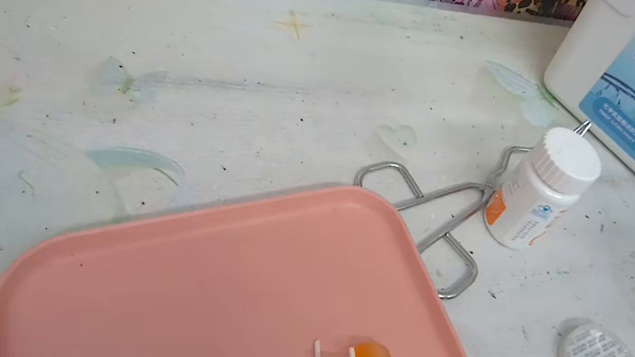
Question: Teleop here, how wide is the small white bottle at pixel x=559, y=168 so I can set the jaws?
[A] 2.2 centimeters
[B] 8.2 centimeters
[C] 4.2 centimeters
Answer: [C] 4.2 centimeters

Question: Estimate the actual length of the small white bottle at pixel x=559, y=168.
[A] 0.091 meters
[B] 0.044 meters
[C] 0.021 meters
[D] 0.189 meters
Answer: [A] 0.091 meters

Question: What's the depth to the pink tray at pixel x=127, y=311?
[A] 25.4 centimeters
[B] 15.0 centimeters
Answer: [A] 25.4 centimeters

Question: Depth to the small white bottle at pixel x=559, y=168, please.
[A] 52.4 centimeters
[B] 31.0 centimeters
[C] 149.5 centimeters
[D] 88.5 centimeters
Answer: [B] 31.0 centimeters

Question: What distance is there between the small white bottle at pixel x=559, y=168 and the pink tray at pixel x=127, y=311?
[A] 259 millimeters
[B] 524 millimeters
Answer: [A] 259 millimeters

